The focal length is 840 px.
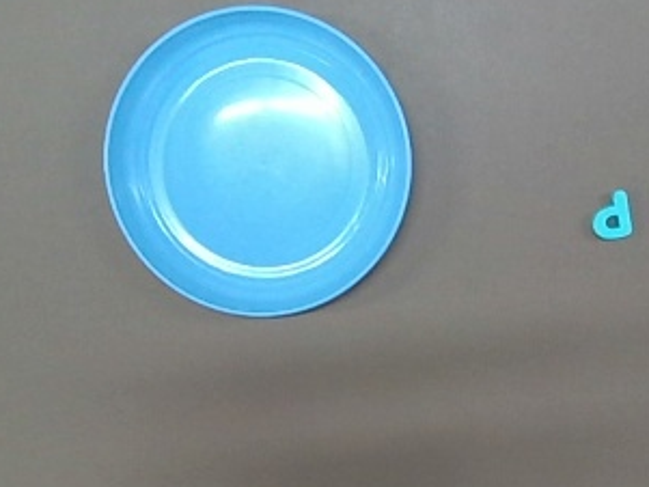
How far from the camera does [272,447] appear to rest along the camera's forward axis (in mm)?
587

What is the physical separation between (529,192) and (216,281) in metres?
0.218

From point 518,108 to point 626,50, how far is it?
0.080m

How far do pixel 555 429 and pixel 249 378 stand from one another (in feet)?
0.715

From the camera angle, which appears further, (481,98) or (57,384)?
(57,384)

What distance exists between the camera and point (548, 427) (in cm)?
57.1

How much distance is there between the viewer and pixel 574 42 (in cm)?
54.7

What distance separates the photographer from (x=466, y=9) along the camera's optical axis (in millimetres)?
551

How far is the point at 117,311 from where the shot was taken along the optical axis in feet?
1.923

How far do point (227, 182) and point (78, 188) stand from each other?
101mm

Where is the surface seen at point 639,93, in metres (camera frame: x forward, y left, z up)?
(0.547, -0.210, 0.100)

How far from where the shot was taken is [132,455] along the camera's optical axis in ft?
1.951

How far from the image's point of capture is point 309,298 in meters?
0.558

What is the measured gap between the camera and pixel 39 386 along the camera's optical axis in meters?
0.595

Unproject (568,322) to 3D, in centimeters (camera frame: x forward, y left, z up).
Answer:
(56.4, -16.9, -5.5)

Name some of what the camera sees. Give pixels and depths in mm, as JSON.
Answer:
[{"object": "blue plate", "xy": [257, 160], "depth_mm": 566}]
